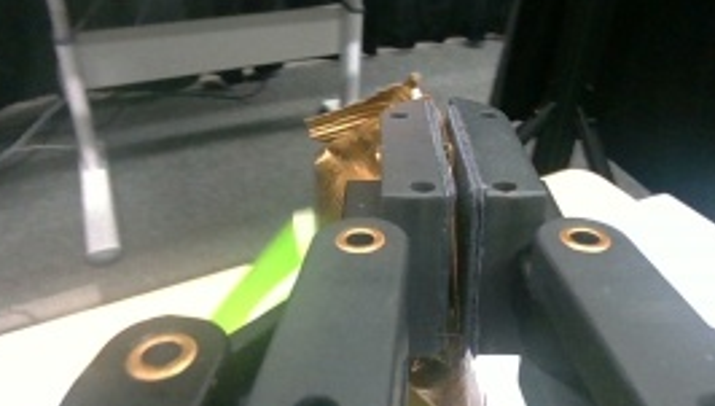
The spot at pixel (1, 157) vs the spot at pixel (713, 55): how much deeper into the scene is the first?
0.54 metres farther.
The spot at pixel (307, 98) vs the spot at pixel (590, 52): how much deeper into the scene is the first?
0.77 metres farther.
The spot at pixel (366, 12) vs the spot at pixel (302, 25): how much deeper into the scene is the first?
0.50 metres farther.
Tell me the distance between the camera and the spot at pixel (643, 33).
I'd say 1.23 metres.
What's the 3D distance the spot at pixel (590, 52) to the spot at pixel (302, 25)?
Straight line: 0.84 metres.
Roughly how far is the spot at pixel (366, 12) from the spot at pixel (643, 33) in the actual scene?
About 1.22 metres.
